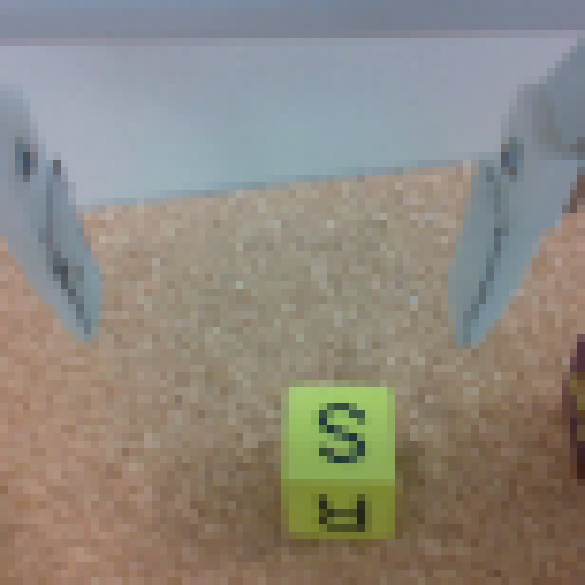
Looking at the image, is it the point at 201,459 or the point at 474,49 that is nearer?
the point at 201,459

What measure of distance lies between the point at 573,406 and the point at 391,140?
0.512 feet

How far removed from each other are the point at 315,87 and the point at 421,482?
18.5 centimetres

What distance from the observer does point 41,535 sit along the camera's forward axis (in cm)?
25.5

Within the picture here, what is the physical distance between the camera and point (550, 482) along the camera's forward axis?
259 millimetres

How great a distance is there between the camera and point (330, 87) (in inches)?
14.16

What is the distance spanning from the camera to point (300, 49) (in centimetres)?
35.3

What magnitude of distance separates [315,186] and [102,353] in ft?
0.404

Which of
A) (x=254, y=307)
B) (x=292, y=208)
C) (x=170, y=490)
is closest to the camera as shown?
(x=170, y=490)

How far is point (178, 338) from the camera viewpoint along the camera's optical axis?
30.7 cm

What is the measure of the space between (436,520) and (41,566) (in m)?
0.123

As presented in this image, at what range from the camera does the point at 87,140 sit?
353 millimetres

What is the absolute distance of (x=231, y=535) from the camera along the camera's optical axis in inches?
9.90

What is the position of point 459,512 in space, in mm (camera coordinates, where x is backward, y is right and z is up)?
(-253, 53, -70)

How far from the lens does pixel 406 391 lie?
0.284 m

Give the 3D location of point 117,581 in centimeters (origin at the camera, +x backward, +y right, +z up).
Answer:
(-24.3, -5.3, -8.8)

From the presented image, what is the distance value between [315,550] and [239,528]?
0.025m

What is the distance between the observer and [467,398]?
28.1cm

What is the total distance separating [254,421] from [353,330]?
0.177 ft

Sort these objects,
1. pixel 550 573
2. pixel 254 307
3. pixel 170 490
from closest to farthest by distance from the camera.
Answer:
pixel 550 573 < pixel 170 490 < pixel 254 307

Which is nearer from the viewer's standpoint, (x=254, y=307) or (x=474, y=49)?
(x=254, y=307)

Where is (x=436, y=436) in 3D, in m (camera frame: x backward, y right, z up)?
(-0.272, 0.049, -0.049)

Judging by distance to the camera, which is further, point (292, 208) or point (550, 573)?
point (292, 208)
